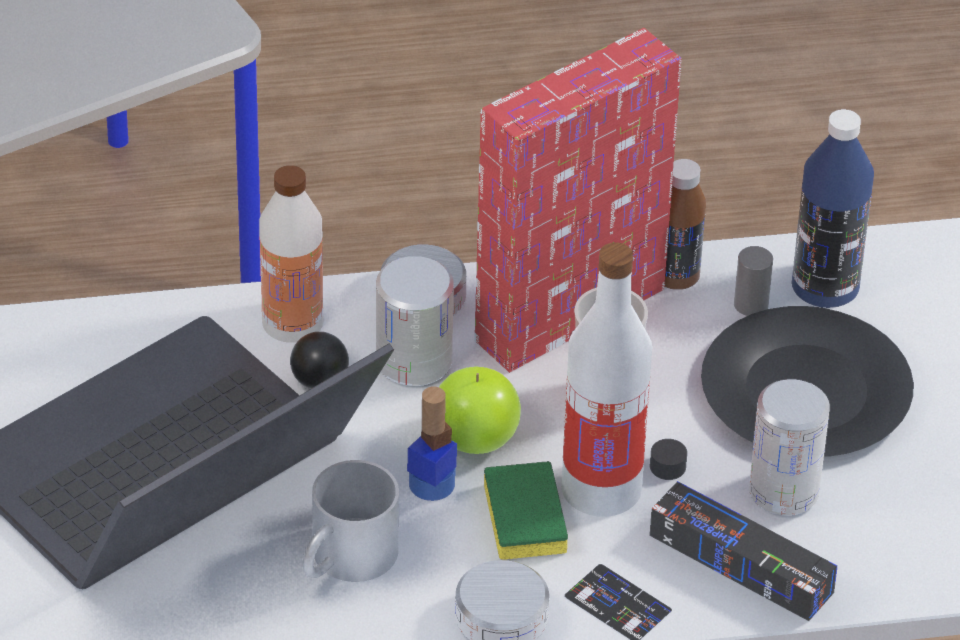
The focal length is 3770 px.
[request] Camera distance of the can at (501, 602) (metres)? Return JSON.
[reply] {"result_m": 3.39}
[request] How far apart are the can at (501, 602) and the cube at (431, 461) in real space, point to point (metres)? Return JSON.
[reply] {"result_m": 0.17}
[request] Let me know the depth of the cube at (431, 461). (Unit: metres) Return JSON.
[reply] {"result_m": 3.49}
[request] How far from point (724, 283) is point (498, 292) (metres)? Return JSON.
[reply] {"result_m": 0.27}
